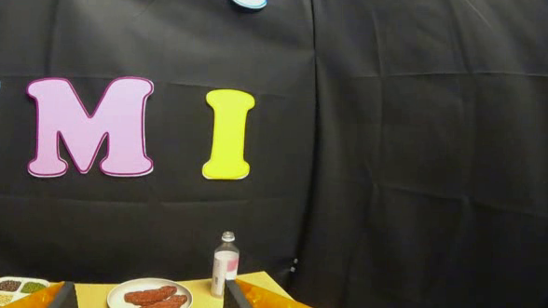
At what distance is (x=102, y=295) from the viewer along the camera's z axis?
56.6cm

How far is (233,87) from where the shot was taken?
962 millimetres

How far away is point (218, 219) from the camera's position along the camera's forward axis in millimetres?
913

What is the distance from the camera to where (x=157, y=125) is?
79.7cm

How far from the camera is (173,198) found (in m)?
0.827

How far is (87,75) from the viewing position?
670 mm

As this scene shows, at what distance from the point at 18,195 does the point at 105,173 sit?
0.874 feet

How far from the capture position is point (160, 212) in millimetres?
804

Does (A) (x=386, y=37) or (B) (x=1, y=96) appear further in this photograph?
(A) (x=386, y=37)

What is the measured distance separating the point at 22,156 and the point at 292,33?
1.101m

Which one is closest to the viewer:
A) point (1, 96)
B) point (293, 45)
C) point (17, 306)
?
point (17, 306)

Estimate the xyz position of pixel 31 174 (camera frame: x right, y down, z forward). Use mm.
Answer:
(-627, 66, 591)

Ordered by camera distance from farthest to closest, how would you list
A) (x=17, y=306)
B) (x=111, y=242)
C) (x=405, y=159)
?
(x=405, y=159)
(x=111, y=242)
(x=17, y=306)

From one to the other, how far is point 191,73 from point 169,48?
0.375 ft

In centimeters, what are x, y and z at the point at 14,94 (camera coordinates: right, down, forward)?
(-66.1, -19.1, 54.8)

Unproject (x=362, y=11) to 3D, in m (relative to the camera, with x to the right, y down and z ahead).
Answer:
(0.420, -0.617, 1.053)

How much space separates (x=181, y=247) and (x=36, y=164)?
51.4cm

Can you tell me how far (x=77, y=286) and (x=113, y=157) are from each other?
16.53 inches

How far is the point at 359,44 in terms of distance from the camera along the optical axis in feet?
3.493

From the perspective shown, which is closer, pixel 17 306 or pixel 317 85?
pixel 17 306

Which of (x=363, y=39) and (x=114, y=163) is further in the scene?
(x=363, y=39)

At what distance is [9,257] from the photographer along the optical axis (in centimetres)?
54.8

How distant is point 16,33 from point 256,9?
2.848 feet
